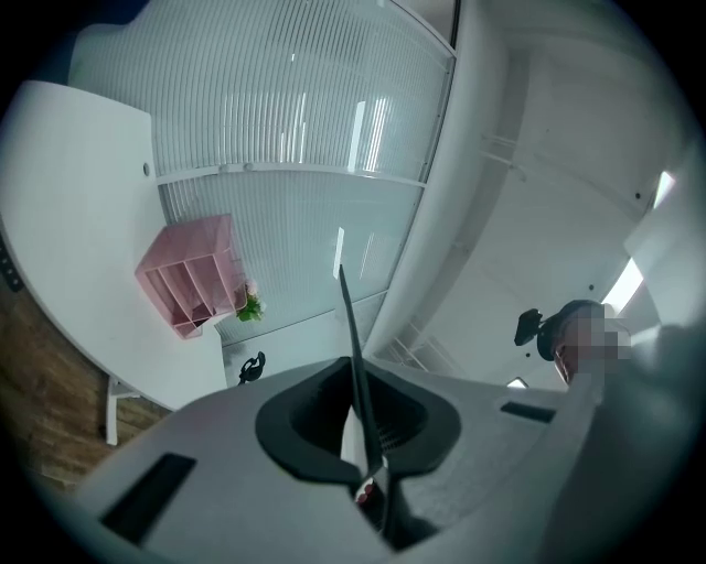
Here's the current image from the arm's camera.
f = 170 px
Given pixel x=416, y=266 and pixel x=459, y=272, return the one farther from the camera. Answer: Pixel x=459, y=272.
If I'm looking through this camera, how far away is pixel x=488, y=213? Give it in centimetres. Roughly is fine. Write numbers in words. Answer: One hundred sixty-nine centimetres.
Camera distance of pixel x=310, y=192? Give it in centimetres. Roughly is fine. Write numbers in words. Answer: Seventy-four centimetres.
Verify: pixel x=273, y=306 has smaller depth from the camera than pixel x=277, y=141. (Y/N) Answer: N.
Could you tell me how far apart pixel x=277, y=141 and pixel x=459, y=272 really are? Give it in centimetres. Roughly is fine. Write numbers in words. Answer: Two hundred fifty-six centimetres.
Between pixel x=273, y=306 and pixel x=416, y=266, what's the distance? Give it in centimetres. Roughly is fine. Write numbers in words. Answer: One hundred fifty-six centimetres.
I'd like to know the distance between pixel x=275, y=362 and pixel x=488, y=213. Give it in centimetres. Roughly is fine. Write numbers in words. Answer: Three hundred five centimetres.
